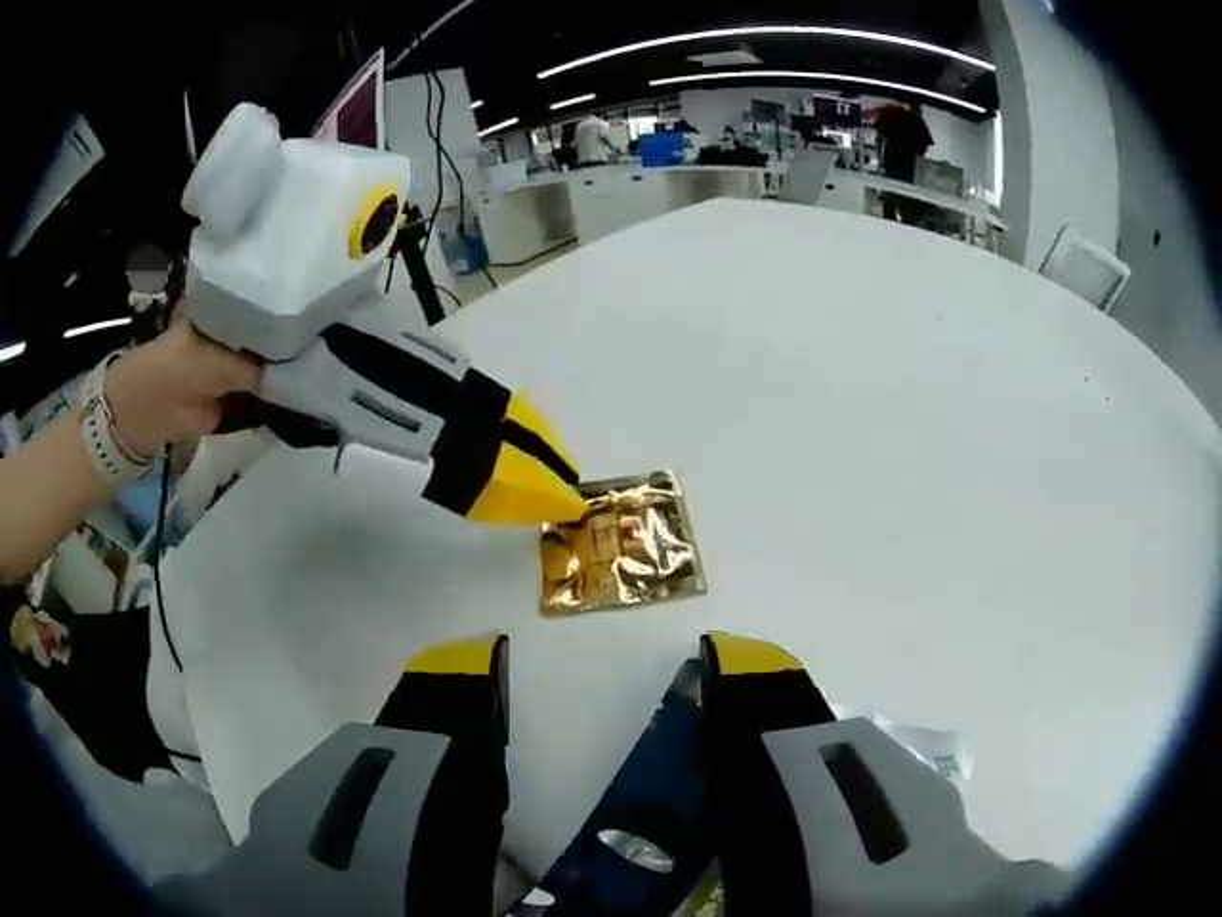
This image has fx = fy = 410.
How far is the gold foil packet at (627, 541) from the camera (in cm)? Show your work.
True size ≈ 6.3 cm
Edges: (543, 556), (692, 530)
Size in the image = √((692 - 543)² + (556 - 530)²) = 151 px
Distance = focal length · true size / size in the image = 410 · 6.3 / 151 = 17.1 cm
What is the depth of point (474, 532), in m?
0.182
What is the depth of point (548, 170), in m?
3.108
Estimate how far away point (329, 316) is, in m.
0.111
